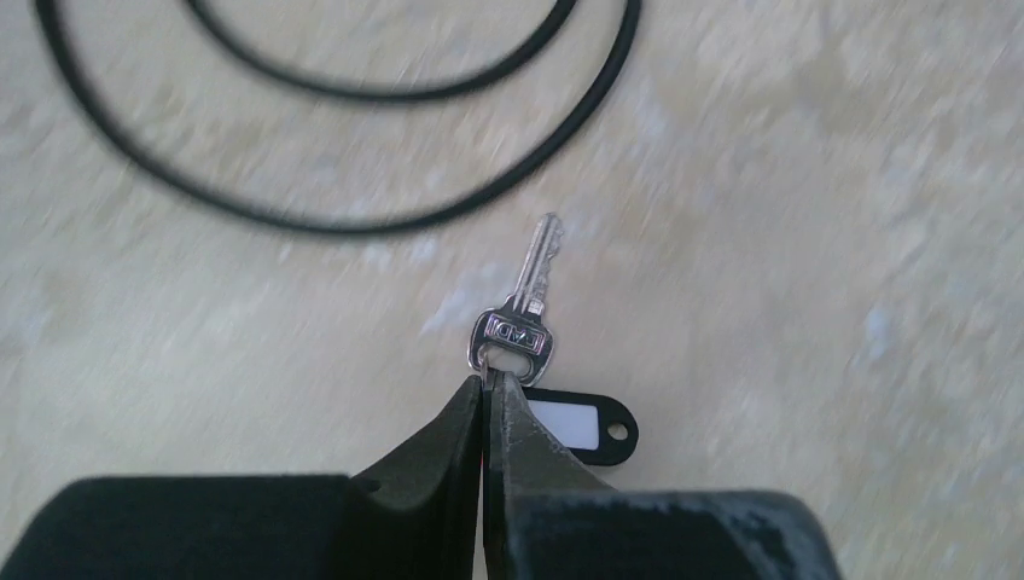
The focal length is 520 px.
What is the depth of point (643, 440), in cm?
15.8
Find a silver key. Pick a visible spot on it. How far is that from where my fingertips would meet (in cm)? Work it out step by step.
Where the fingertips would meet: pixel (491, 380), depth ~ 14.8 cm
Silver key: pixel (510, 329), depth ~ 15.5 cm
Ahead = object depth - fingertip depth = 15.5 - 14.8 = 0.7 cm
Right of the fingertips ~ 0.5 cm
Down from the fingertips ~ -1.4 cm
Total distance = sqrt(ahead**2 + right**2 + down**2) = sqrt(0.7**2 + 0.5**2 + (-1.4)**2) = 1.6 cm
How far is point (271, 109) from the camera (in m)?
0.162
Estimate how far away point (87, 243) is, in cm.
15.7
